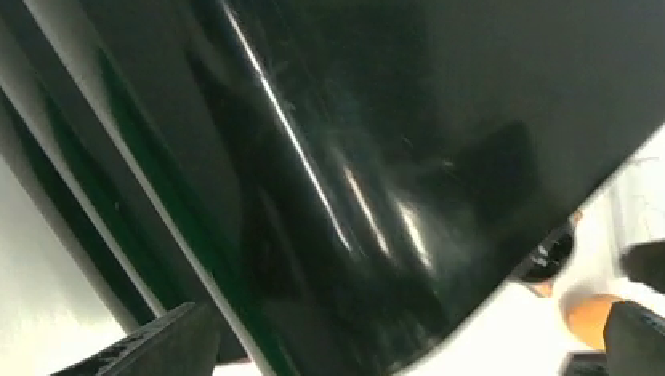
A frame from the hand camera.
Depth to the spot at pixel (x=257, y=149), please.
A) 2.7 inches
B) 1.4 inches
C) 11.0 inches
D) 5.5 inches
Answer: D) 5.5 inches
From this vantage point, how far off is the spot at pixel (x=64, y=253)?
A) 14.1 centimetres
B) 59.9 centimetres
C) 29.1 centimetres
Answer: C) 29.1 centimetres
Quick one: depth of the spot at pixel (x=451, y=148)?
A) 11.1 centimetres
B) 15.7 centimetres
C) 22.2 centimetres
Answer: B) 15.7 centimetres
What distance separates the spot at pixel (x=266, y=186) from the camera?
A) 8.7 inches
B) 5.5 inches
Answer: B) 5.5 inches
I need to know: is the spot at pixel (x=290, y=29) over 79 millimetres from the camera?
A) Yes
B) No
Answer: A) Yes
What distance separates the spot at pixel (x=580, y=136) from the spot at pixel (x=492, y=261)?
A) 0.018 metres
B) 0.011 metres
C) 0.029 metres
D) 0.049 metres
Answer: D) 0.049 metres
